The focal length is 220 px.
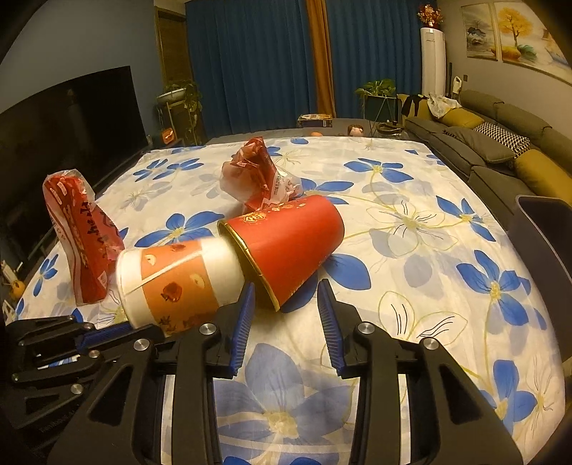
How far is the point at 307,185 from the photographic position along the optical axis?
11.52 inches

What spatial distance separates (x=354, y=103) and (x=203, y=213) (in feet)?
10.118

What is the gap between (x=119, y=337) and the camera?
0.285 feet

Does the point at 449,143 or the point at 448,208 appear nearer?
the point at 448,208

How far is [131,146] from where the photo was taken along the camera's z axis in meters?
1.375

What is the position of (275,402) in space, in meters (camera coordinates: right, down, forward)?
(-0.006, 0.101, 0.105)

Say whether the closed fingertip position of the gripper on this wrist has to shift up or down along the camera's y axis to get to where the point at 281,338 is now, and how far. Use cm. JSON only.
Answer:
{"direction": "down", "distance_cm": 3.4}

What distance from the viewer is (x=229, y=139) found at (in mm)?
2830

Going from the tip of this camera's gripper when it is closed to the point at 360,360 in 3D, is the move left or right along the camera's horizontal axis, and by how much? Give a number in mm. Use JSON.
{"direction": "right", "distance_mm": 25}

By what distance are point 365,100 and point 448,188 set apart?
0.992 m

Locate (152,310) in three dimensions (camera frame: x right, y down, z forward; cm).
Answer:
(-7.6, 4.4, 10.6)

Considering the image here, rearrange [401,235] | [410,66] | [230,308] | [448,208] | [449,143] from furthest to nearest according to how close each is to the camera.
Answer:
1. [410,66]
2. [449,143]
3. [448,208]
4. [401,235]
5. [230,308]

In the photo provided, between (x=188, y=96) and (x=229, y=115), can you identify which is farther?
(x=229, y=115)

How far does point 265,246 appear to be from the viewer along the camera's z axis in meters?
0.134

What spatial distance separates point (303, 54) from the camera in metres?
2.175

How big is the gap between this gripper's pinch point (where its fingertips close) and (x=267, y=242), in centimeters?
3.4

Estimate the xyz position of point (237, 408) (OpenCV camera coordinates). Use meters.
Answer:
(-0.028, 0.106, 0.102)

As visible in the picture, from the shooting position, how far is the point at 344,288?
0.545ft

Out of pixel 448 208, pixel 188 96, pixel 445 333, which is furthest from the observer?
pixel 188 96

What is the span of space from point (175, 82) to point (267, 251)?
2395 millimetres

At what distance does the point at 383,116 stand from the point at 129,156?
1812mm

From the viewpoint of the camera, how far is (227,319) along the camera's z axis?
0.087 m

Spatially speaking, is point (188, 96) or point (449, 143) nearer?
point (449, 143)

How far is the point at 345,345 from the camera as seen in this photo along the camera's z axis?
7.1 cm

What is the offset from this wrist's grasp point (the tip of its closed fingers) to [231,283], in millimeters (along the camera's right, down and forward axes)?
(-34, -6, 3)

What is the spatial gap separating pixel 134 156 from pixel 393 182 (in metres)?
1.899

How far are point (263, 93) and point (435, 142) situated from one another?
7.470 ft
